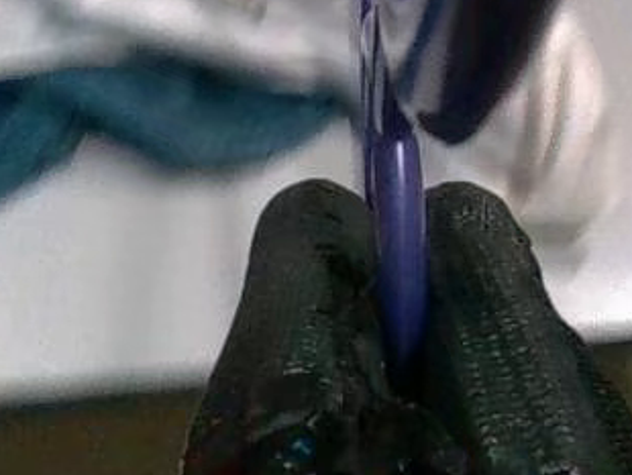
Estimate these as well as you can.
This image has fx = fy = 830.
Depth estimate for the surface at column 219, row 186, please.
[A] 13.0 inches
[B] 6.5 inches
[A] 13.0 inches
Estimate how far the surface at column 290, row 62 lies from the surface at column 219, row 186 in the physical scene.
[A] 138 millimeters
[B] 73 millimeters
[B] 73 millimeters
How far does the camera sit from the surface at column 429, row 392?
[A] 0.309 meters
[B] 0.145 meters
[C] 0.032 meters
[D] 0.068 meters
[D] 0.068 meters
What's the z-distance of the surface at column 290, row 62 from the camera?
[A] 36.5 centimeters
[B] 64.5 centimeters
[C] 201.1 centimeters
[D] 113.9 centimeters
[A] 36.5 centimeters
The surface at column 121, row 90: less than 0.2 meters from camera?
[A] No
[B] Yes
[A] No
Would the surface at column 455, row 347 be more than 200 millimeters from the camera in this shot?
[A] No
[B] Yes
[A] No
